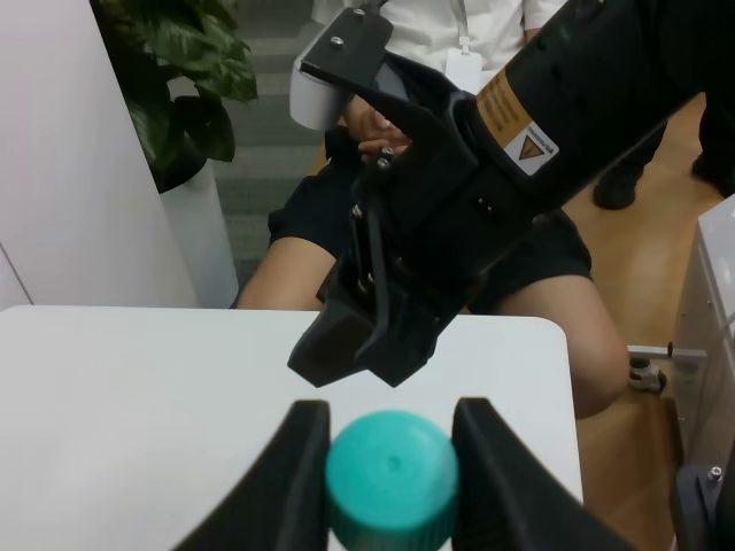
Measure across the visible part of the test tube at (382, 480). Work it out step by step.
True size ~ 2.0 cm
Edges: (325, 480), (457, 480)
Size in the image = 457 - 325 = 132 px
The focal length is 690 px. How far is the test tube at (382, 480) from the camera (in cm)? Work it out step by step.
Distance from the camera = focal length * true size / size in the image = 690 * 2.0 / 132 = 10.5 cm
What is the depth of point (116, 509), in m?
0.513
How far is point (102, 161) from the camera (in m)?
0.956
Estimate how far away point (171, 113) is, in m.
1.430
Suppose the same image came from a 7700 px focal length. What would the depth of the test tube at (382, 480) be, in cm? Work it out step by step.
Distance from the camera = focal length * true size / size in the image = 7700 * 2.0 / 132 = 116.7 cm
